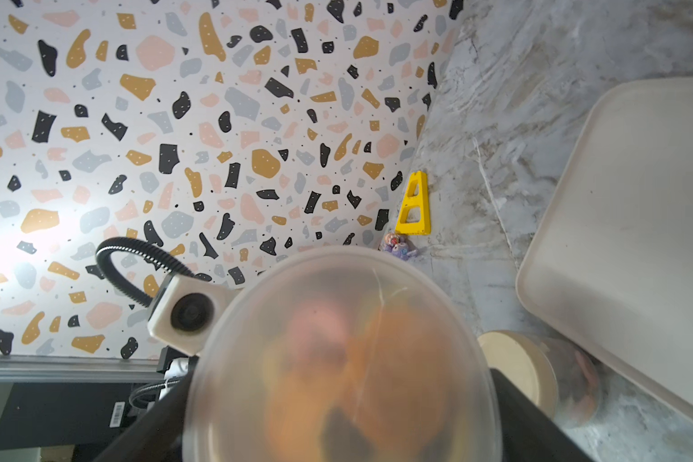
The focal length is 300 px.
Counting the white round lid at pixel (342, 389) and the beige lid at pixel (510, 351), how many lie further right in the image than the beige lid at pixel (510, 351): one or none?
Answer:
None.
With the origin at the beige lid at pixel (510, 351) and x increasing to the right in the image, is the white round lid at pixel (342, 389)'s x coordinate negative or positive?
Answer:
Negative.
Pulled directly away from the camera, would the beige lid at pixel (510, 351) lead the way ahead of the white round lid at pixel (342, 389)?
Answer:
Yes.
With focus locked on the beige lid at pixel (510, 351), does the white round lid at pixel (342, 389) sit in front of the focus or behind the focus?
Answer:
In front of the focus.
